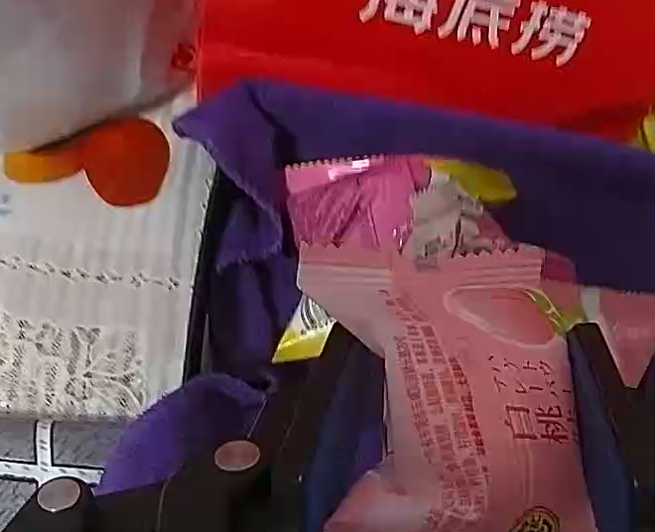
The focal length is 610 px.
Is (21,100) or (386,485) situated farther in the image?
(21,100)

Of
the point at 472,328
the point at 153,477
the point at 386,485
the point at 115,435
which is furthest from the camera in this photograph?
the point at 115,435

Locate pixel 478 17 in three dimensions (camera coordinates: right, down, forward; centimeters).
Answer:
(5.9, -10.0, 22.5)

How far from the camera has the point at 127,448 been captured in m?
0.175

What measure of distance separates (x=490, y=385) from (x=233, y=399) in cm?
10.8

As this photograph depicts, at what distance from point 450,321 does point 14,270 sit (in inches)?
7.57

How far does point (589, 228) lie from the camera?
11.20 inches

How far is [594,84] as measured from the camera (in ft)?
0.817

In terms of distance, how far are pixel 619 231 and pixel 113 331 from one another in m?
0.244

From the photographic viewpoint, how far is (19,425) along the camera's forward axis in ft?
0.641

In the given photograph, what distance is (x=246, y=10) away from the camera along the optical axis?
0.229 metres

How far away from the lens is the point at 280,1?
225mm

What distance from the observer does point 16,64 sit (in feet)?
0.678

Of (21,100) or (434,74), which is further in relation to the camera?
(434,74)

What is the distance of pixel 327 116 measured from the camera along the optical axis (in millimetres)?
262

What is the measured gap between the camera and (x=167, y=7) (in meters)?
0.261

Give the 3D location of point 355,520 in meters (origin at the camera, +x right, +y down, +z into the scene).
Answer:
(0.003, 0.044, 0.099)

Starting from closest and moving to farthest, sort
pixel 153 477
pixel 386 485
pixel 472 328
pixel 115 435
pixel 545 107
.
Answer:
pixel 386 485, pixel 472 328, pixel 153 477, pixel 115 435, pixel 545 107

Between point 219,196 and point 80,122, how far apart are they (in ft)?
0.290

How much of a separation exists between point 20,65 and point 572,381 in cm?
21.8

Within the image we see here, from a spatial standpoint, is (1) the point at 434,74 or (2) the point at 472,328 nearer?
(2) the point at 472,328

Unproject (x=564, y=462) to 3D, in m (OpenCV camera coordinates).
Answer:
(0.041, 0.037, 0.102)

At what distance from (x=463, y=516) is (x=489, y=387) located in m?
0.026
